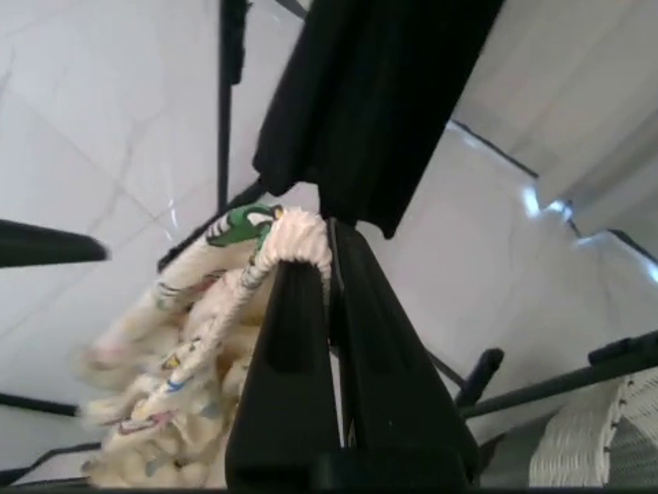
**Question:** Between the point at 15,281 and the point at 618,198, what's closest to the camera?
**Answer:** the point at 15,281

**Question:** Which is closer to the camera if you compare the point at 14,286 and the point at 89,147?
**Answer:** the point at 14,286

**Question:** Please tell me the depth of the point at 243,195 as seen from the camera. In cm, please.
**Answer:** around 114.2 cm

**Question:** Find the distance between the point at 143,84 and the camera. In cm, please.
**Answer:** around 127.6 cm

